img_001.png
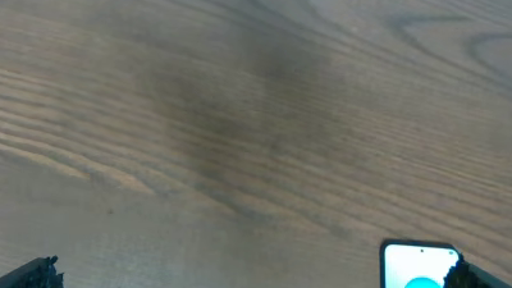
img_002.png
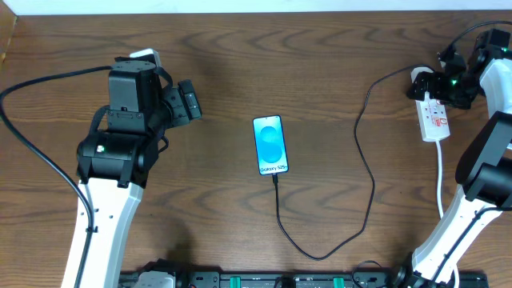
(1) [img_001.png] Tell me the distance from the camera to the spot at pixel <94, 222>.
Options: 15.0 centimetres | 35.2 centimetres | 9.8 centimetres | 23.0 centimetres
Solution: 35.2 centimetres
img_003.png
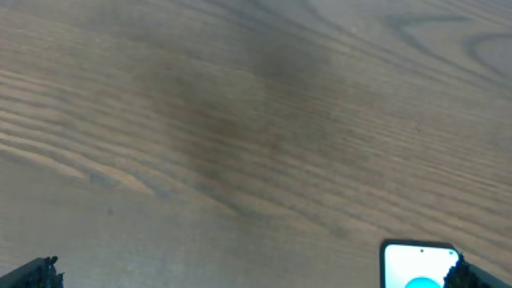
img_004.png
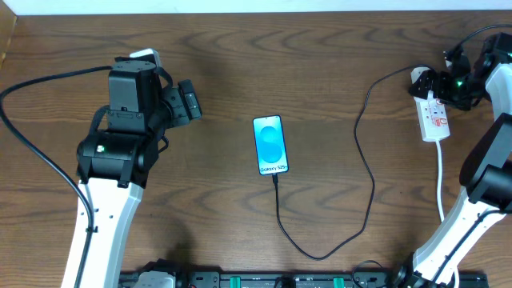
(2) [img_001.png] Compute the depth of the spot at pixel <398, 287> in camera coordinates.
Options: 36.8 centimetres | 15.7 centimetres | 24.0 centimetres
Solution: 36.8 centimetres
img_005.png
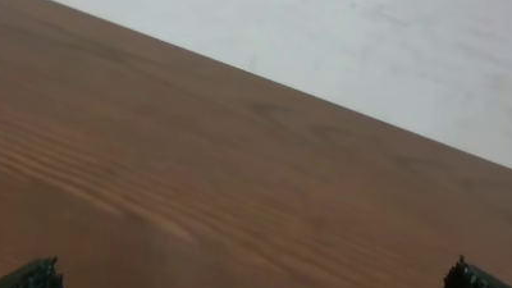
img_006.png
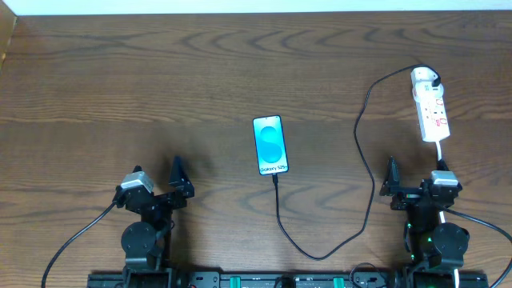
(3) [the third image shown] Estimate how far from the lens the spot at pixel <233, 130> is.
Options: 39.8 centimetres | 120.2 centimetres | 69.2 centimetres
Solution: 39.8 centimetres
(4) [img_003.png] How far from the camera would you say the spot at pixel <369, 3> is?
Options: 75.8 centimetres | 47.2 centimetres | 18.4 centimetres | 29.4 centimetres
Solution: 47.2 centimetres
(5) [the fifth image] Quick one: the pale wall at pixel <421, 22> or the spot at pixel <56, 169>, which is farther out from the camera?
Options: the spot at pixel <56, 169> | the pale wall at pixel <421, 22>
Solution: the pale wall at pixel <421, 22>
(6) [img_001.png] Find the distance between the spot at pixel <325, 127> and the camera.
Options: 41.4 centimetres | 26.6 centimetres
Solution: 41.4 centimetres
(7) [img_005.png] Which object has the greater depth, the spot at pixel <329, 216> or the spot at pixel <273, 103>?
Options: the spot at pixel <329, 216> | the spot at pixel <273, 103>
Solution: the spot at pixel <273, 103>
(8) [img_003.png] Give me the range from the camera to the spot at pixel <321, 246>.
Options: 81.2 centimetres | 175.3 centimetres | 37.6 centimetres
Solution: 37.6 centimetres
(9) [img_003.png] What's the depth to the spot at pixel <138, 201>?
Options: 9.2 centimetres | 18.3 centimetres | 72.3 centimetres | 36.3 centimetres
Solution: 36.3 centimetres
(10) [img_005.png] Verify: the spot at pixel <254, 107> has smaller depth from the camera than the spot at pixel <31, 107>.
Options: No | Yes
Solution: No
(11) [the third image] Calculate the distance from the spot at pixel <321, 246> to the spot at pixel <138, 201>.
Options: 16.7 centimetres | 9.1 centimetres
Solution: 16.7 centimetres
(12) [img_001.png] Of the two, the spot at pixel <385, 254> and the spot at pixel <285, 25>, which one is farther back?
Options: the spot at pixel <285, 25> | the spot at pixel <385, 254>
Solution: the spot at pixel <285, 25>
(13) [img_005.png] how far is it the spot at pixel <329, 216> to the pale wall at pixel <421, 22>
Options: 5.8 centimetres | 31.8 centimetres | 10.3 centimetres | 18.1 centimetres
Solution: 31.8 centimetres
